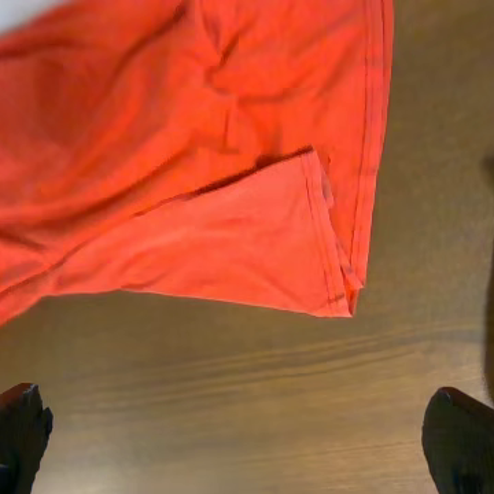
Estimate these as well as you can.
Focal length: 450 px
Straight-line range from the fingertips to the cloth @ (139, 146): 0.397m.
